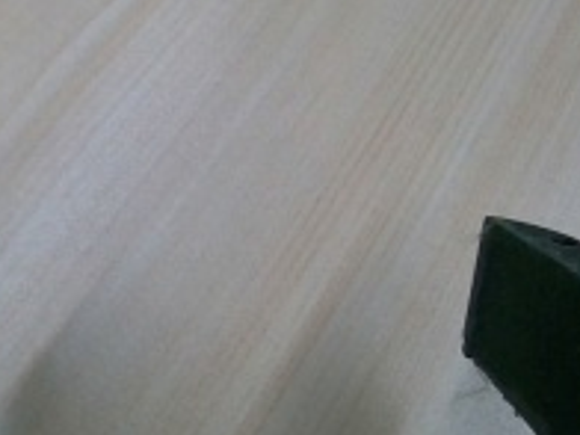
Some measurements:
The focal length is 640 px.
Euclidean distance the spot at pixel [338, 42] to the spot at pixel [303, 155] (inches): 1.3
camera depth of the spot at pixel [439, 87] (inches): 6.2
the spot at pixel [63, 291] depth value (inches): 4.7
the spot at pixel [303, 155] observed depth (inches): 5.6
